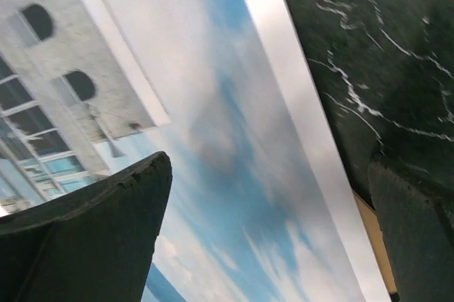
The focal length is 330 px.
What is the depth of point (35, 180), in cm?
23.4
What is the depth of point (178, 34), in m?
0.143
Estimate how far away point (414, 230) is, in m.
0.102
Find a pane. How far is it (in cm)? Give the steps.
Position in the image: (9, 94)
Endpoints: (5, 82), (15, 106)
Size in the image = sqrt((15 - 5)^2 + (106 - 82)^2) = 26 px
Real size ≈ 1.5 cm
Distance from the camera = focal length * real size / size in the image = 330 * 1.5 / 26 = 19.0 cm
